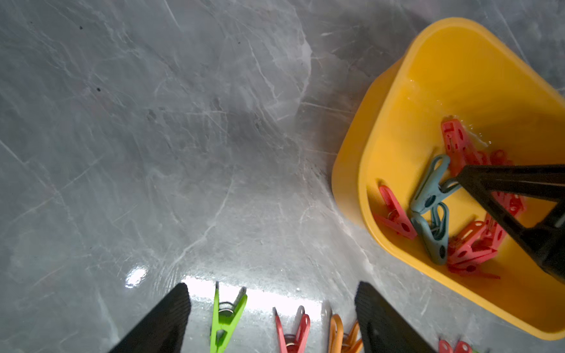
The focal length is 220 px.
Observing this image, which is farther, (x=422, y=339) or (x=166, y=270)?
(x=166, y=270)

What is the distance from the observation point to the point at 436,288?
234 mm

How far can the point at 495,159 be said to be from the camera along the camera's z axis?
238 millimetres

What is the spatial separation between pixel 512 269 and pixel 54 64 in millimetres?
441

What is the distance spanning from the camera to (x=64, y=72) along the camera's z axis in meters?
0.15

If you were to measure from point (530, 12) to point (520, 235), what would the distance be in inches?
11.33

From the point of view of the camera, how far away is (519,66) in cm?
16.1

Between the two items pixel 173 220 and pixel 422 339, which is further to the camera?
pixel 173 220

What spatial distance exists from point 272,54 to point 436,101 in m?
0.17

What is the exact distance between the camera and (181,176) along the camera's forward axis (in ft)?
0.57

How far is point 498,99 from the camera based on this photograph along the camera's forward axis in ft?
0.62

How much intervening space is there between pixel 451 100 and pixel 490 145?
0.252 feet

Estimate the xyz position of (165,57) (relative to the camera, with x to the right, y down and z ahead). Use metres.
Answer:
(-0.093, -0.088, 0.167)

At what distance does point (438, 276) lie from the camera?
0.15 meters

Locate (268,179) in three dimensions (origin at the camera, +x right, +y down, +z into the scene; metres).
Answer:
(-0.013, 0.003, 0.190)

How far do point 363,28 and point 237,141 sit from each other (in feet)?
0.52

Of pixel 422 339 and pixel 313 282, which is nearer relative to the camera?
pixel 422 339

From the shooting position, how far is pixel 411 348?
67mm

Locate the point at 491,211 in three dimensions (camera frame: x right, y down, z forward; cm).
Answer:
(15.5, 2.4, 16.6)

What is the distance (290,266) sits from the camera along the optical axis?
197mm

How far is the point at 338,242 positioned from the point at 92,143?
0.709ft
